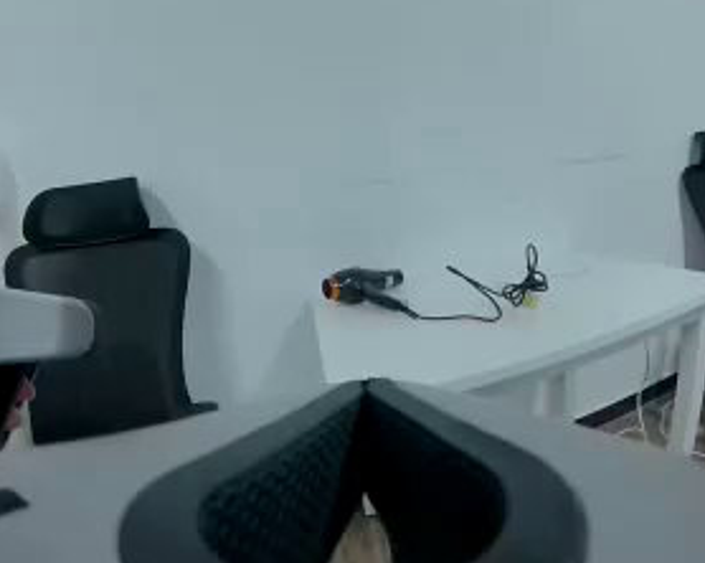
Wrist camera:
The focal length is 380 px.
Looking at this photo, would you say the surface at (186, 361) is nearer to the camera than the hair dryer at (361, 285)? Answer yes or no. No.
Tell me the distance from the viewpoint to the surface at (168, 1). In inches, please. 35.0
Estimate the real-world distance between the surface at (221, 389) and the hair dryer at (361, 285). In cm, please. 56.2
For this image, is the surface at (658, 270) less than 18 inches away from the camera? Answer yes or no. No.
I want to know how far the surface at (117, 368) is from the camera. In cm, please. 91.1
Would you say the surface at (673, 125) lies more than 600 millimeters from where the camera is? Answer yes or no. Yes.
